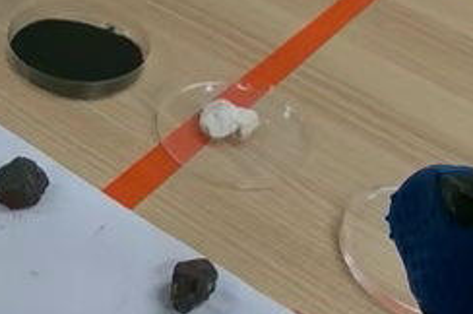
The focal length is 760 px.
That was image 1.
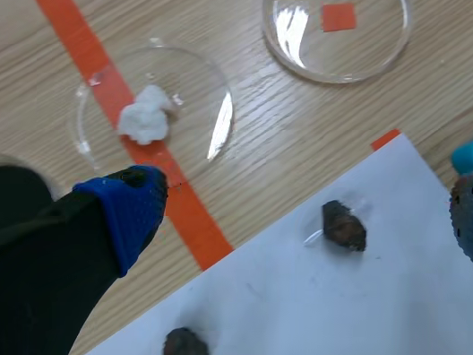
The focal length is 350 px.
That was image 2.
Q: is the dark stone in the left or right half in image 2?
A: right
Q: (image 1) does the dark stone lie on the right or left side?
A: left
